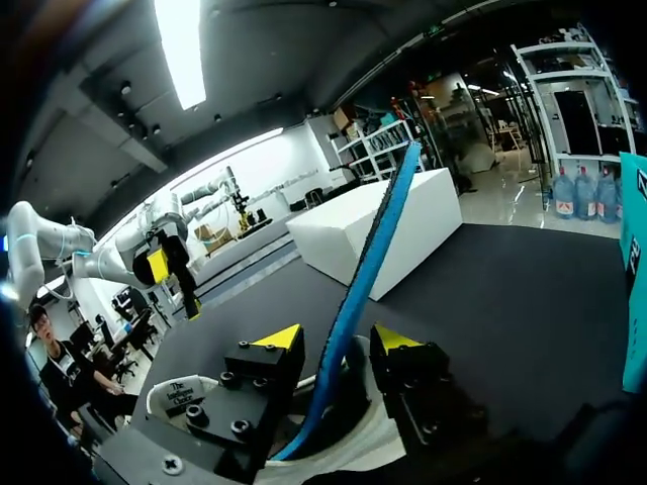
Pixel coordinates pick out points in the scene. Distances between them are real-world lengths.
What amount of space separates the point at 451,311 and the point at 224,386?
11.02 inches

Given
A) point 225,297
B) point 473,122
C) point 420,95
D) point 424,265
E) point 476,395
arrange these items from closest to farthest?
point 476,395, point 424,265, point 225,297, point 420,95, point 473,122

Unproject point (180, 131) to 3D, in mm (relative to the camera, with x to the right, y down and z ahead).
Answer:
(-3259, -2423, 2986)

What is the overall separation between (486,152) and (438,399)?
5.358m

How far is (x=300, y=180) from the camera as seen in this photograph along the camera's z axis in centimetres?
399.1

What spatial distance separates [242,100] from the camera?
130.01 inches

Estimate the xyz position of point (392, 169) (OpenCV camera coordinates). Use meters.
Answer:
(1.039, -1.508, 3.736)

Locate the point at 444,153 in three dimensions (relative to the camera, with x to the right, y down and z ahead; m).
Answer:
(1.770, -1.594, 2.960)

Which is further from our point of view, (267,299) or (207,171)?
(207,171)

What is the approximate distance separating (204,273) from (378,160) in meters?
3.704

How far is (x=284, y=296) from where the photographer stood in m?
0.524

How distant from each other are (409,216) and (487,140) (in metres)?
5.324

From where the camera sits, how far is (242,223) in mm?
3626

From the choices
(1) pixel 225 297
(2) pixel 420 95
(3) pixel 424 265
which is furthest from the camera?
(2) pixel 420 95

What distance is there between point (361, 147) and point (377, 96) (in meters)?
1.546

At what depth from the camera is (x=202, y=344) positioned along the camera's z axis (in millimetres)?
449

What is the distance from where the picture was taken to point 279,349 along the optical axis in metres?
0.083

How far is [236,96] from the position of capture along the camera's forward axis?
3041mm

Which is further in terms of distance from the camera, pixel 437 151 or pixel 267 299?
pixel 437 151

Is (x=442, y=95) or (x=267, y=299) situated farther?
(x=442, y=95)

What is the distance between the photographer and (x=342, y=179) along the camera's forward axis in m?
3.548

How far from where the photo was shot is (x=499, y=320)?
195 mm

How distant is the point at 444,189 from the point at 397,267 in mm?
206
